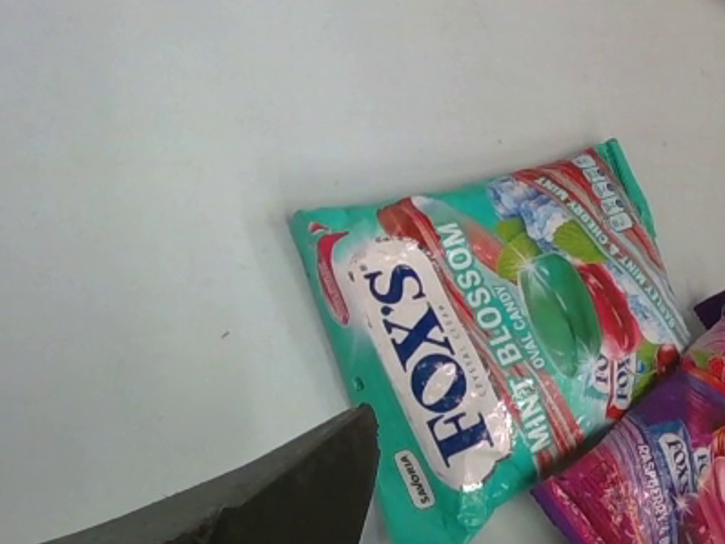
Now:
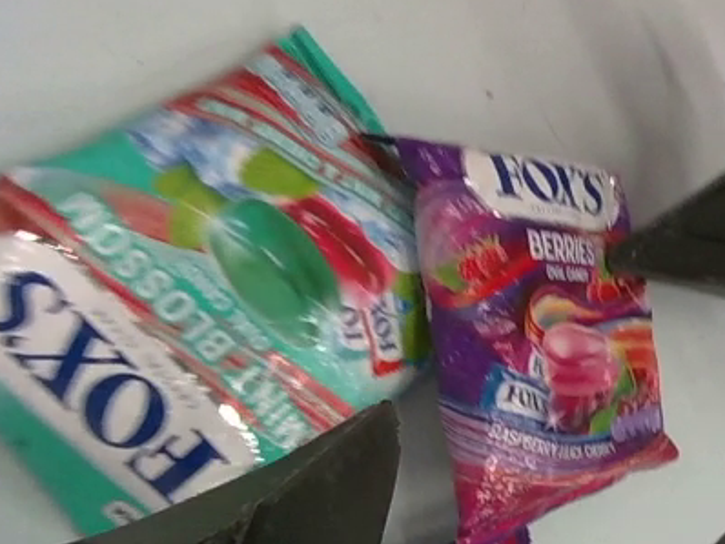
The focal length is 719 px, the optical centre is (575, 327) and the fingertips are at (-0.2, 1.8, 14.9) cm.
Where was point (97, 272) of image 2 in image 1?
[447, 279]
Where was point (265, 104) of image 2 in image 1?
[580, 189]
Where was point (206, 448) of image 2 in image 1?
[482, 429]
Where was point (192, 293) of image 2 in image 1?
[501, 312]
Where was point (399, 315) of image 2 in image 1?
[636, 374]
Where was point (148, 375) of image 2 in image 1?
[460, 362]
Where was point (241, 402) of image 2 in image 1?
[514, 403]
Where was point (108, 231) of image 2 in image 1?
[460, 253]
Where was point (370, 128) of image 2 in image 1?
[645, 224]
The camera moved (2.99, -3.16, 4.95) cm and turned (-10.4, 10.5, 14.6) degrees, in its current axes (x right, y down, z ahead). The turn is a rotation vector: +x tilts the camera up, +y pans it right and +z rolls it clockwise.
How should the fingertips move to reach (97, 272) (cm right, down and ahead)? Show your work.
In image 1: (447, 279)
Lens distortion: small
Corrected for the turn = (447, 279) rotated by (10.4, -10.5, -14.6) degrees = (274, 194)
Disparity in x = 274 - 97 = 177 px
Pixels from centre = 274 - 575 = -301 px
Depth = (focal length * move right - pixels from centre * move ahead) / disparity = (719 * 2.99 - (-301) * 4.95) / 177 = (2149.81 - (-1489.95)) / 177 = 3639.76 / 177 = 20.6 cm
Right of the camera = (x - centre x) * depth / focal length = (97 - 575) * 20.6 / 719 = -13.7 cm
Down from the camera = (y - centre y) * depth / focal length = (272 - 327) * 20.6 / 719 = -1.6 cm
From the fingertips = (right, down, depth) - fingertips = (-13.7, -1.6, 20.6) - (-0.2, 1.8, 14.9) = (-13.5, -3.4, 5.7) cm
Would the fingertips close on that exact spot? no
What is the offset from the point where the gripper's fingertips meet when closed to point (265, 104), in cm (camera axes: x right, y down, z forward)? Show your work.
In image 1: (580, 189)
Lens distortion: small
Corrected for the turn = (580, 189) rotated by (10.4, -10.5, -14.6) degrees = (389, 65)
Disparity in x = 389 - 265 = 124 px
Pixels from centre = 389 - 575 = -186 px
Depth = (focal length * move right - pixels from centre * move ahead) / disparity = (719 * 2.99 - (-186) * 4.95) / 124 = (2149.81 - (-920.7)) / 124 = 3070.51 / 124 = 24.8 cm
Right of the camera = (x - centre x) * depth / focal length = (265 - 575) * 24.8 / 719 = -10.7 cm
Down from the camera = (y - centre y) * depth / focal length = (104 - 327) * 24.8 / 719 = -7.7 cm
From the fingertips = (right, down, depth) - fingertips = (-10.7, -7.7, 24.8) - (-0.2, 1.8, 14.9) = (-10.5, -9.5, 9.9) cm
Would the fingertips close on that exact spot? no
